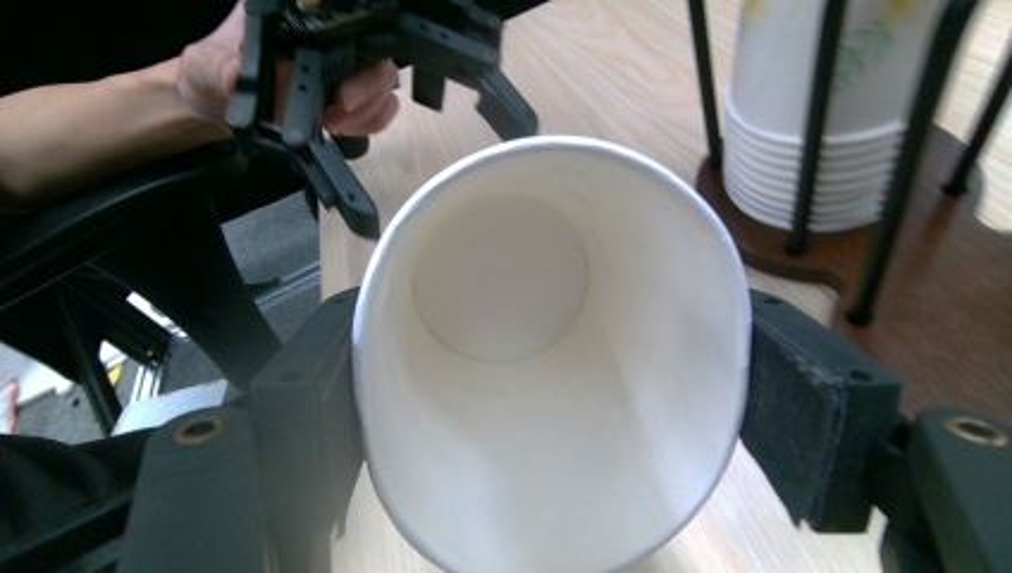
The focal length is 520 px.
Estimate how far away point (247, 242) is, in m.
1.665
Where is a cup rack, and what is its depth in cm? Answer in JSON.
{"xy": [836, 239], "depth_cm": 20.6}
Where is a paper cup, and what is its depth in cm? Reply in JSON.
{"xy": [550, 359], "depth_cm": 14.7}
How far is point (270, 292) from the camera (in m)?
1.454
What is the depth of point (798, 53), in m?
0.167
